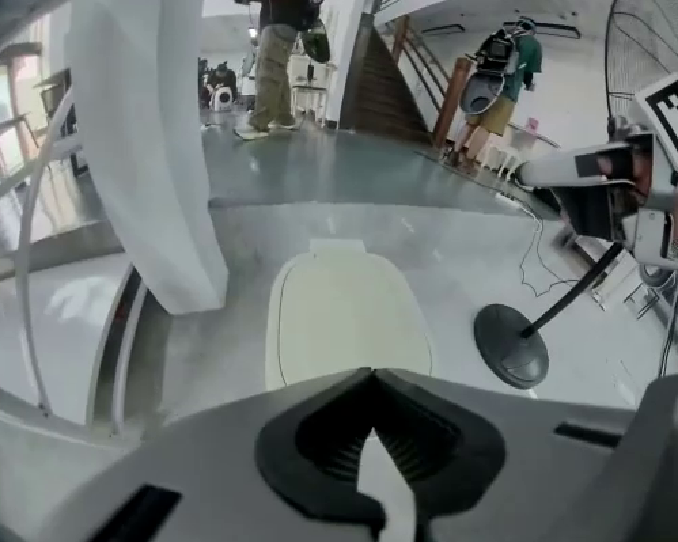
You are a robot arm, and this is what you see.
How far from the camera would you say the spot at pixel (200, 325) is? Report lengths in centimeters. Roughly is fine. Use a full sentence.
The spot at pixel (200, 325) sits 64 centimeters from the camera.
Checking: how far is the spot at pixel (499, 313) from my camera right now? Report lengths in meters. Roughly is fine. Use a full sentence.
The distance from the camera to the spot at pixel (499, 313) is 0.75 meters.
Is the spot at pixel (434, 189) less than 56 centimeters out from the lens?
nope
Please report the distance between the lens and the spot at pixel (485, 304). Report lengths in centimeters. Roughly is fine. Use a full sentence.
The spot at pixel (485, 304) lies at roughly 83 centimeters from the camera.
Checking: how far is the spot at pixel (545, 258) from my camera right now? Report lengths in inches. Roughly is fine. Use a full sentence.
The distance from the camera to the spot at pixel (545, 258) is 51 inches.
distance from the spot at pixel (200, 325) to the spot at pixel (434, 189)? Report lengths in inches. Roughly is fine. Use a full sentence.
distance from the spot at pixel (200, 325) to the spot at pixel (434, 189) is roughly 49 inches
